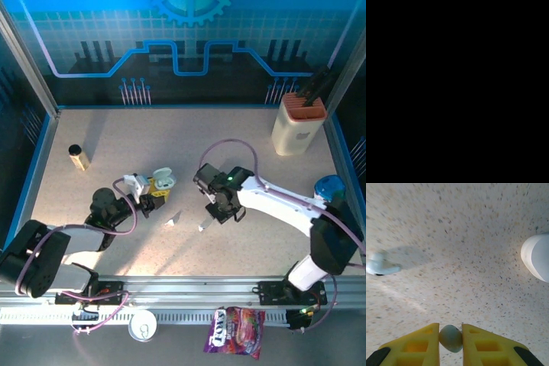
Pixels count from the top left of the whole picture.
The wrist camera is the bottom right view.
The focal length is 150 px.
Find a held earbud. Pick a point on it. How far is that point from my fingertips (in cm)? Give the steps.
Where the fingertips would meet: pixel (451, 331), depth ~ 9.3 cm
Held earbud: pixel (451, 340), depth ~ 8.6 cm
Forward = object depth - fingertip depth = 8.6 - 9.3 = -0.7 cm
Right of the fingertips ~ 0.0 cm
Down from the fingertips ~ 0.3 cm
Total distance = sqrt(forward**2 + right**2 + down**2) = sqrt((-0.7)**2 + 0.0**2 + 0.3**2) = 0.8 cm
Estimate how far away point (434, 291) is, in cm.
17.5
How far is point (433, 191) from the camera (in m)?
0.143
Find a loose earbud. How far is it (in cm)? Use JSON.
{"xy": [379, 267], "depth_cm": 14.7}
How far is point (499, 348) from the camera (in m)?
0.066
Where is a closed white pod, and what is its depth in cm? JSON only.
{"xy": [547, 258], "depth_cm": 15.4}
